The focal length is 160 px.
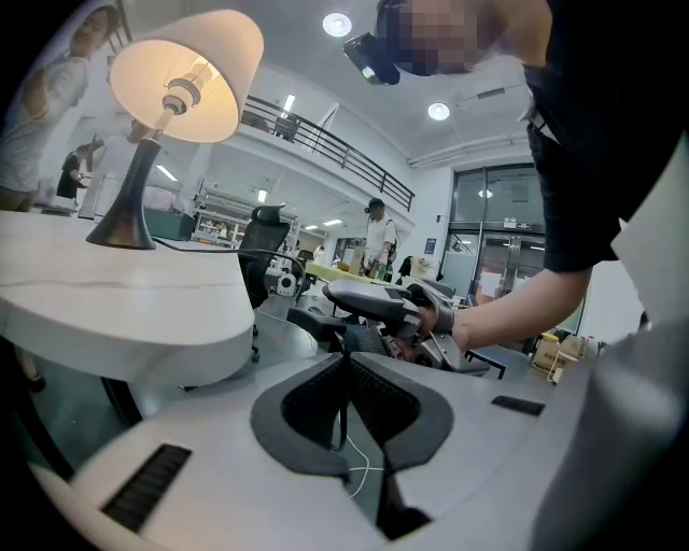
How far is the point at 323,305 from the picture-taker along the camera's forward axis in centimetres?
305.8

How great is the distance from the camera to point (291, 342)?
4.605 ft

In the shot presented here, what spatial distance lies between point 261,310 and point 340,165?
350.3 cm

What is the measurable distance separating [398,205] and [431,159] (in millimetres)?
1820

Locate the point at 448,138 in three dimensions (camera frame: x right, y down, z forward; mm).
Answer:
(3092, -4084, 3512)

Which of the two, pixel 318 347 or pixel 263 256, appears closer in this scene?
pixel 263 256

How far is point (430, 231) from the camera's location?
13.860 feet

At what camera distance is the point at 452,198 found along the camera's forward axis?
156.20 inches

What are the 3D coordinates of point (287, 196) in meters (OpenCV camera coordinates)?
(-1.686, -2.335, 4.430)

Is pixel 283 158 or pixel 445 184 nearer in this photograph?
pixel 283 158

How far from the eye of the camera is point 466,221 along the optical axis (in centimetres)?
367.6

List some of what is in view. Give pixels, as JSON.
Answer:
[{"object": "lamp", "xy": [178, 81]}, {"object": "white table", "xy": [117, 306]}]

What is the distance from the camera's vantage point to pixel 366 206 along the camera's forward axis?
375.0cm

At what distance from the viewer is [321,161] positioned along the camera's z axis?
9.267 ft

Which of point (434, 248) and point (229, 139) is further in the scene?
point (434, 248)

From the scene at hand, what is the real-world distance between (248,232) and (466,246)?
15.204 ft

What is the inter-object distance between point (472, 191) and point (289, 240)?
5003 mm

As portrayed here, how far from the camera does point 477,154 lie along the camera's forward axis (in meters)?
3.07
